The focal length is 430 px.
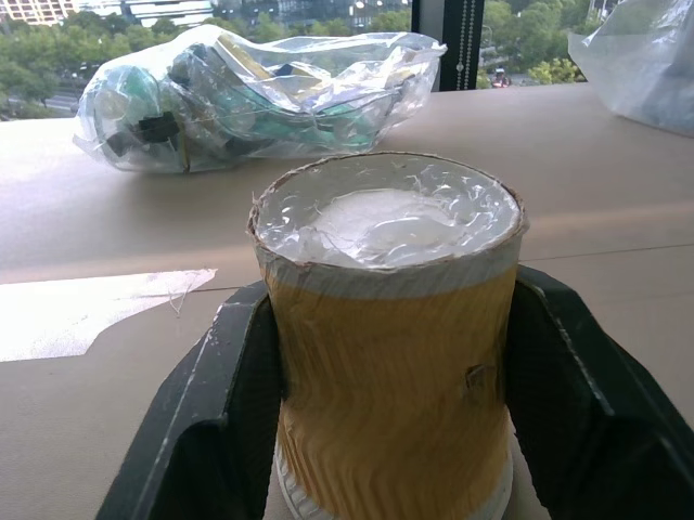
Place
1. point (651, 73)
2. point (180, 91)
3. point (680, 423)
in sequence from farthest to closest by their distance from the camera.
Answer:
point (651, 73), point (180, 91), point (680, 423)

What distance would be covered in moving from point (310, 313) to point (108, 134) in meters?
0.314

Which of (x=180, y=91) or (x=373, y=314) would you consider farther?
(x=180, y=91)

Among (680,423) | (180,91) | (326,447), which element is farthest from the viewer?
(180,91)

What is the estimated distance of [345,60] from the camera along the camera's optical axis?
39.7 cm

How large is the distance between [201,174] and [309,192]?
11.32 inches

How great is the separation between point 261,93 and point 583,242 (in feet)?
0.808

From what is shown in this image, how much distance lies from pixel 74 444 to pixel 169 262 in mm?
122

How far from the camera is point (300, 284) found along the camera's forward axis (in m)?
0.072

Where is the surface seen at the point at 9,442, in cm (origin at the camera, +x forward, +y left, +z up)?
(13.6, 11.0, -5.9)

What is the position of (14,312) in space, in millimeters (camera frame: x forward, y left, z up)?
(206, 164, -25)

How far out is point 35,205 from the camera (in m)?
0.331

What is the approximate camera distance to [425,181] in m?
0.102

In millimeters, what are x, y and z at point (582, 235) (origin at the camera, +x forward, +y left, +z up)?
(246, -137, 16)

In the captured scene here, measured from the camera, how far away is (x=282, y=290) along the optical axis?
0.077 meters

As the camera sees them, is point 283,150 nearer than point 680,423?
No

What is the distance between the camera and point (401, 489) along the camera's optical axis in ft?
0.267

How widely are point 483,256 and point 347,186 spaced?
0.044 meters

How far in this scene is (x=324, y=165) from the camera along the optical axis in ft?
0.359

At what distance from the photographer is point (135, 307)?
0.204 metres

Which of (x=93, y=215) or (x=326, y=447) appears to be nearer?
(x=326, y=447)

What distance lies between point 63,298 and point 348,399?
200mm

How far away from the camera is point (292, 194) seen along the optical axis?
99 millimetres
